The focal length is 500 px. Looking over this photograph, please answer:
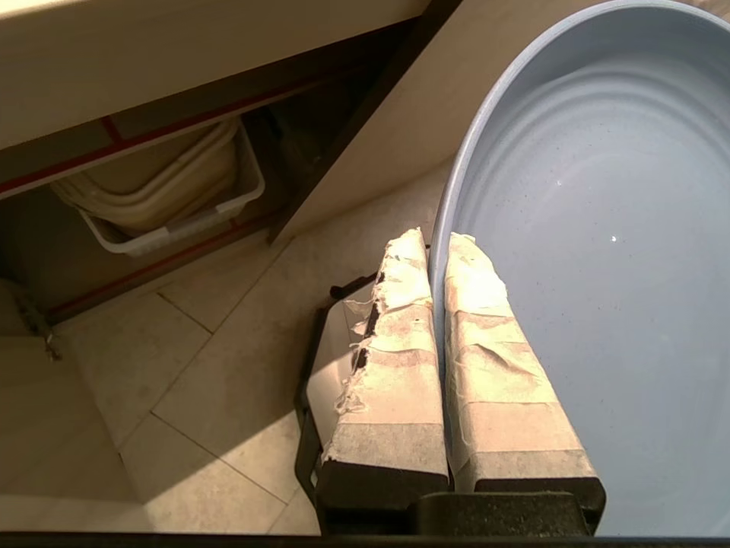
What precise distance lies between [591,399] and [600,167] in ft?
0.25

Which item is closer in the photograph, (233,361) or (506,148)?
(506,148)

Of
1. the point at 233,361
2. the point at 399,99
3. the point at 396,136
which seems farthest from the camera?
the point at 233,361

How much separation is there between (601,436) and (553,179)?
0.277 ft

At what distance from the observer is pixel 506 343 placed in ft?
0.30

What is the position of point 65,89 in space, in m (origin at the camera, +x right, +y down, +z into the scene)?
(-0.101, -0.062, 0.172)

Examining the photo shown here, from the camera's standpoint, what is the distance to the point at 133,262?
852mm

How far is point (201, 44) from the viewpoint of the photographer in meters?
0.19

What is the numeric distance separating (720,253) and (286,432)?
91.2 centimetres

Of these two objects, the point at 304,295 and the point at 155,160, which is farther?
the point at 304,295

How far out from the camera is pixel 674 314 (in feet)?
0.55

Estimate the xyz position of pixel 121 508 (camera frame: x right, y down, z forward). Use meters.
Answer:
(-0.374, 0.360, 0.769)

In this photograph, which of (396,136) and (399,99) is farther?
(396,136)

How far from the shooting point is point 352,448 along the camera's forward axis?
0.250 feet

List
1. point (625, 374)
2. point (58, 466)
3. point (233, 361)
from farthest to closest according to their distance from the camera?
1. point (233, 361)
2. point (58, 466)
3. point (625, 374)

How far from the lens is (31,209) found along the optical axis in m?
0.74

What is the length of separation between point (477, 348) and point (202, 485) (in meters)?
0.96

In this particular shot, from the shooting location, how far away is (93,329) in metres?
0.84

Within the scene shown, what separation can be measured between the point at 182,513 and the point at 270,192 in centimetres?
60.3

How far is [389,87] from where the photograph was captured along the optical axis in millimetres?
361

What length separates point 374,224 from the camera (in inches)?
41.38

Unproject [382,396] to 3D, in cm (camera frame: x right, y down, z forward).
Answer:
(0.3, 2.1, 8.5)

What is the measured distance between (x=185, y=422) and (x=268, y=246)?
35.3 centimetres
